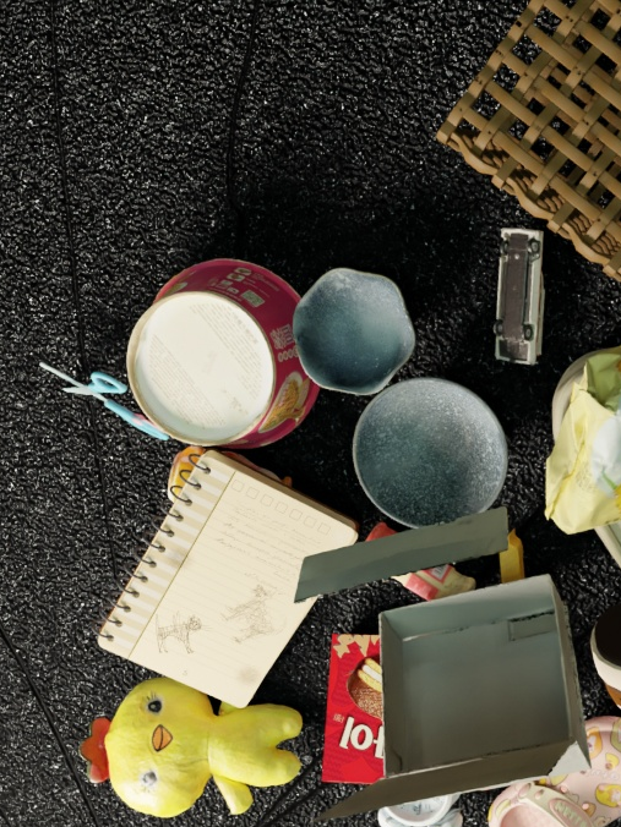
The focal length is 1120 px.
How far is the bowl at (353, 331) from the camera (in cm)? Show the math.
Opposite edges: (355, 269), (355, 395)
Physical size across the line of sight ≈ 10.9 cm
Apparent size = 395 - 269 = 126 px
Distance = focal length × physical size / apparent size = 1120 × 10.9 / 126 = 96.9 cm
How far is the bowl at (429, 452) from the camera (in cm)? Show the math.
Opposite edges: (352, 452), (508, 452)
Physical size across the line of sight ≈ 13.7 cm
Apparent size = 508 - 352 = 156 px
Distance = focal length × physical size / apparent size = 1120 × 13.7 / 156 = 98.4 cm
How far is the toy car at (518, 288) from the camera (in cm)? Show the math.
Opposite edges: (524, 228), (515, 363)
Physical size across the line of sight ≈ 11.5 cm
Apparent size = √((524 - 515)² + (363 - 228)²) = 135 px
Distance = focal length × physical size / apparent size = 1120 × 11.5 / 135 = 95.4 cm
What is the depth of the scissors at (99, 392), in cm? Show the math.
Opposite edges: (39, 367), (168, 434)
Physical size across the line of sight ≈ 13.4 cm
Apparent size = √((168 - 39)² + (434 - 367)²) = 145 px
Distance = focal length × physical size / apparent size = 1120 × 13.4 / 145 = 103.5 cm
